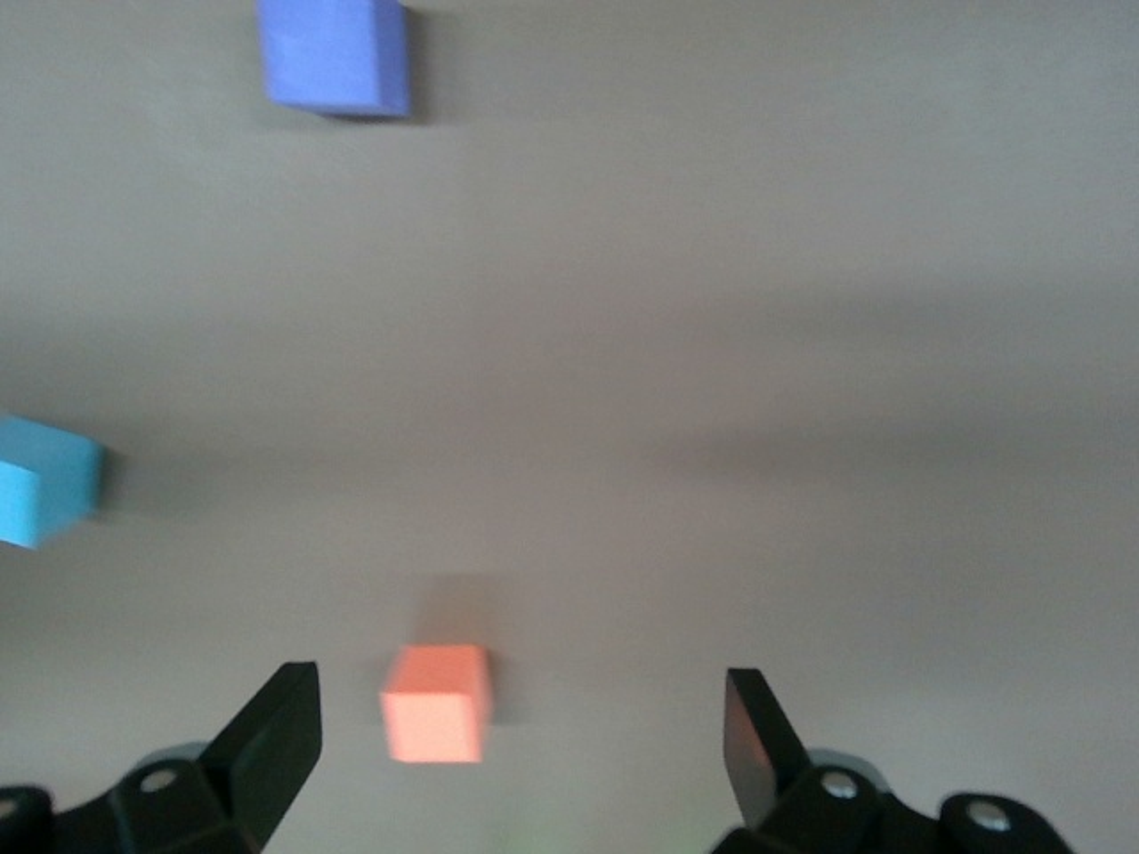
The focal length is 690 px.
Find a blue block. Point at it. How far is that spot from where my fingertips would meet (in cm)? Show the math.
Where the fingertips would meet: pixel (528, 680), depth ≈ 16.4 cm
Blue block: pixel (333, 54), depth ≈ 35.9 cm
Forward = object depth - fingertip depth = 35.9 - 16.4 = 19.5 cm
Right of the fingertips ≈ -11.5 cm
Down from the fingertips ≈ -25.7 cm
Total distance = √(forward² + right² + down²) = √(19.5² + (-11.5)² + (-25.7)²) = 34.2 cm
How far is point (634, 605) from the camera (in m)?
0.54
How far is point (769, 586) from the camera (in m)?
0.53
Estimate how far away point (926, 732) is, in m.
0.56
